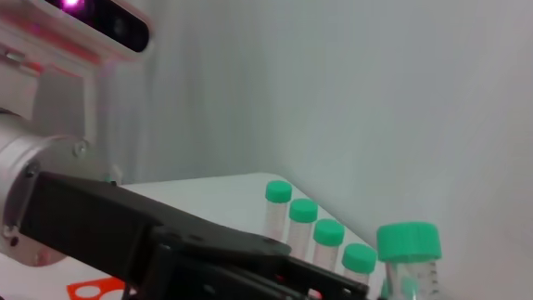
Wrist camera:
Not the length, the width: how wide is the green cap at pixel [358, 255]? A rough figure will do. Something like 0.02 m.
